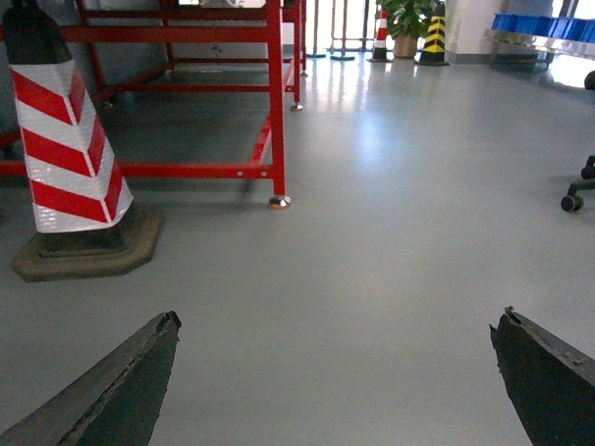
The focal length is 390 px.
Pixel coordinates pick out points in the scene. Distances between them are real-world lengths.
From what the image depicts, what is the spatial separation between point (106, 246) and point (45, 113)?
0.367 metres

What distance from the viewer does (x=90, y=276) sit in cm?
104.2

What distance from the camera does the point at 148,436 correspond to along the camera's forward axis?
0.282 feet

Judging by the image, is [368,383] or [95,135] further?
[95,135]

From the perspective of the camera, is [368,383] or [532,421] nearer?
[532,421]

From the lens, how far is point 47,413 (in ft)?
0.223

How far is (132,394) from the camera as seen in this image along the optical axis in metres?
0.080

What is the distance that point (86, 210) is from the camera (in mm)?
1042

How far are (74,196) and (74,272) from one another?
19.9cm

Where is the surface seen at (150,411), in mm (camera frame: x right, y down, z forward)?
(-33, 43, 87)

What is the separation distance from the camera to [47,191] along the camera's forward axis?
1.013 metres

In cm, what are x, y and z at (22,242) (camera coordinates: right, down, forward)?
(-84.2, 6.1, 119.8)

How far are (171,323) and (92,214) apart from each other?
1081 millimetres

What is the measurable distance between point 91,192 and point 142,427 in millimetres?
1076

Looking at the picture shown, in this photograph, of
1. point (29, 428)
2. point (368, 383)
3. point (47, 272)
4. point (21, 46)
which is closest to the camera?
point (29, 428)

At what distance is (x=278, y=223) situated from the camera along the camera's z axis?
128.8 centimetres

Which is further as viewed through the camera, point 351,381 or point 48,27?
point 48,27

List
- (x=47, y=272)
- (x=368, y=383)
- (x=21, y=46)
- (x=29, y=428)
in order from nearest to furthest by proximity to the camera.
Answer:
(x=29, y=428)
(x=368, y=383)
(x=21, y=46)
(x=47, y=272)

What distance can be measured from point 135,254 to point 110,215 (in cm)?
12.5

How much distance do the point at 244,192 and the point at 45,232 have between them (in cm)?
67.1

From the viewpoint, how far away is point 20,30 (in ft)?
2.890

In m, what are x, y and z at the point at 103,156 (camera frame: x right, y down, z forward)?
(-0.529, -0.182, 1.078)

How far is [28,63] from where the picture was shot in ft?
2.968
